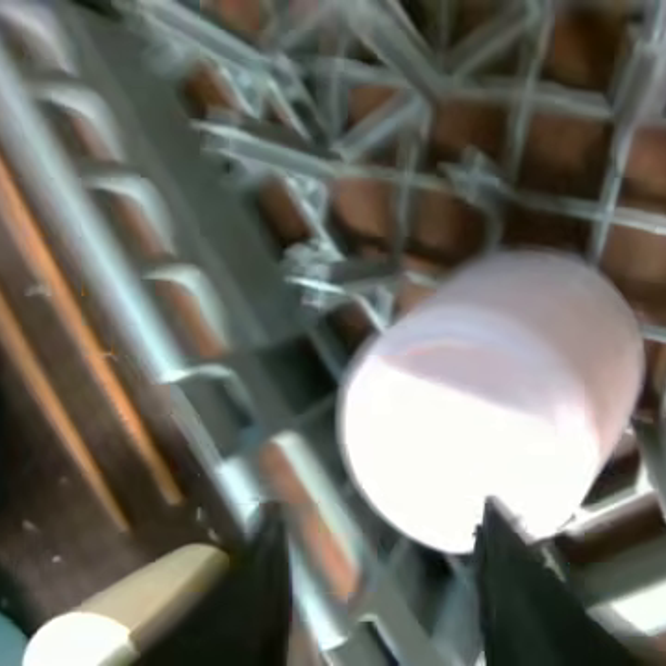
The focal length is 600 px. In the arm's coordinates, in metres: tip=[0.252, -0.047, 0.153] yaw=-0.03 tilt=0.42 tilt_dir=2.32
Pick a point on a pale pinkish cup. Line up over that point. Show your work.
Pale pinkish cup: pixel (491, 391)
Spot straight below the gripper: (425, 467)
Offset right in the picture ≈ 0.014 m
Offset up in the picture ≈ 0.018 m
Picture right, in the arm's axes = (cos(yaw), sin(yaw)) = (cos(-0.03), sin(-0.03)) = (1.000, -0.030)
Picture up, in the arm's axes = (-sin(yaw), cos(yaw)) = (0.030, 1.000)
Move = offset right × picture right + offset up × picture up = 0.014 × (1.000, -0.030) + 0.018 × (0.030, 1.000) = (0.015, 0.018) m
Target = tip + move = (0.252, -0.047) + (0.015, 0.018) = (0.267, -0.029) m
Length of the move = √(0.015² + 0.018²) = 0.023 m
Lined up to begin with (within 0.02 m)? 0.023 ≥ 0.02, so no
